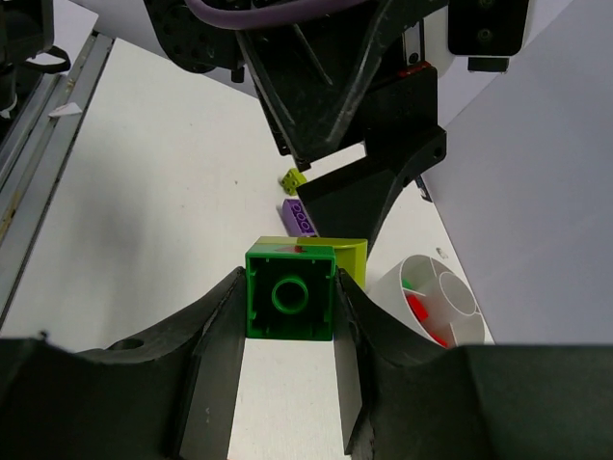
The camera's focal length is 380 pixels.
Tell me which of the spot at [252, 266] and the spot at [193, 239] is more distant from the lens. the spot at [193, 239]
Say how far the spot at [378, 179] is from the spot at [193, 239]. 30.5 cm
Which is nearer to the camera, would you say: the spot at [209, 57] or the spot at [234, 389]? the spot at [234, 389]
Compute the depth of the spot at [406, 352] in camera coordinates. 7.1 cm
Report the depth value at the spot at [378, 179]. 21.5 cm
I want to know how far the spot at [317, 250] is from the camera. 14.0 cm
